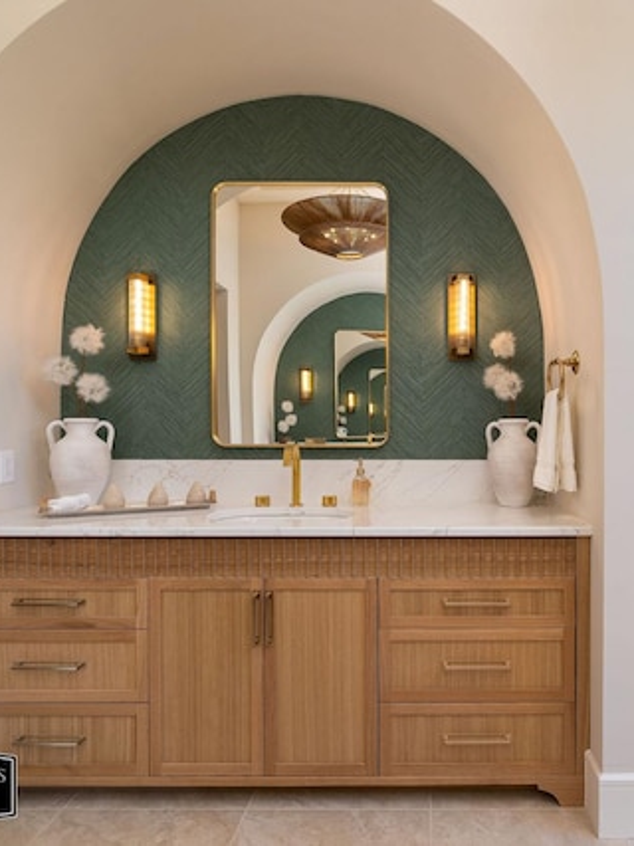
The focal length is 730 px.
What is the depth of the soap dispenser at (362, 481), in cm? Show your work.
Opposite edges: (363, 460), (358, 507)
Physical span ≈ 18.8 cm
Span in the image = √((363 - 358)² + (507 - 460)²) = 47 px
Distance = focal length × physical span / span in the image = 730 × 18.8 / 47 = 292.0 cm
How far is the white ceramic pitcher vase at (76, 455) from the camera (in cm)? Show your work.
Opposite edges: (90, 417), (91, 503)
Physical span ≈ 31.9 cm
Span in the image = √((91 - 90)² + (503 - 417)²) = 86 px
Distance = focal length × physical span / span in the image = 730 × 31.9 / 86 = 270.8 cm
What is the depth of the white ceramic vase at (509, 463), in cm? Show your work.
Opposite edges: (512, 417), (512, 508)
Physical span ≈ 34.3 cm
Span in the image = 508 - 417 = 91 px
Distance = focal length × physical span / span in the image = 730 × 34.3 / 91 = 275.2 cm
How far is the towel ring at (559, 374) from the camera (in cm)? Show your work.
Opposite edges: (562, 356), (562, 392)
Physical span ≈ 12.7 cm
Span in the image = 392 - 356 = 36 px
Distance = focal length × physical span / span in the image = 730 × 12.7 / 36 = 257.5 cm
